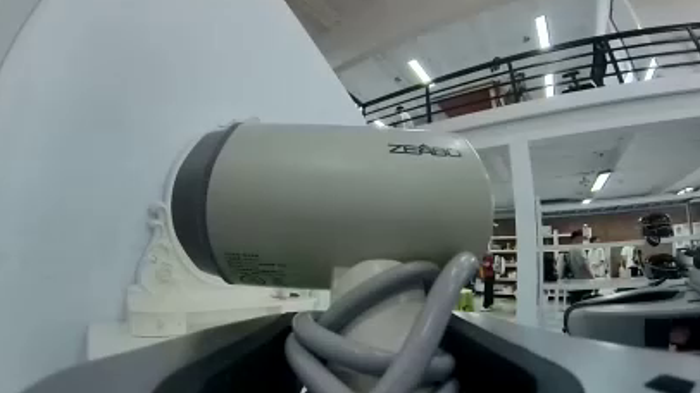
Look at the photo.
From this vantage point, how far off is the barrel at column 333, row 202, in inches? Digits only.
3.8
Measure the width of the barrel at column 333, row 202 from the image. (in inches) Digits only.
2.6
